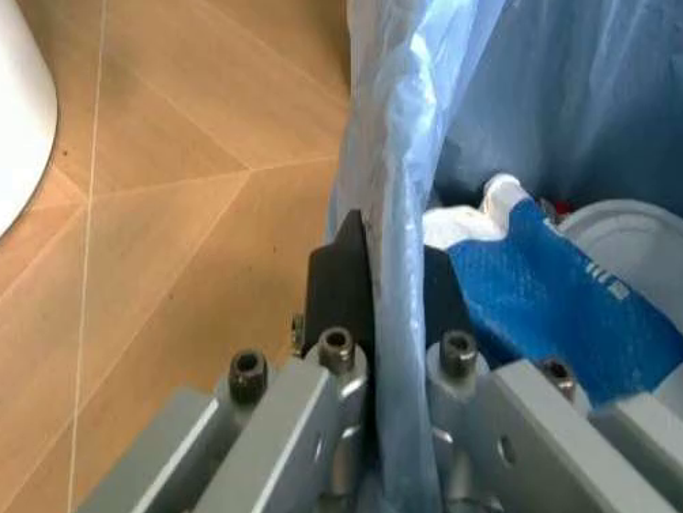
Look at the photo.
(1) From the viewpoint of this shot, is point <270, 291> under 20 centimetres away?
(1) No (2) Yes
Solution: (1) No
(2) Depth estimate for point <293, 206>, please.
(1) 113.5 centimetres (2) 54.2 centimetres (3) 237.7 centimetres (4) 497.7 centimetres
Solution: (2) 54.2 centimetres
(3) camera distance: point <189, 249> less than point <212, 51>?
(1) No (2) Yes
Solution: (2) Yes
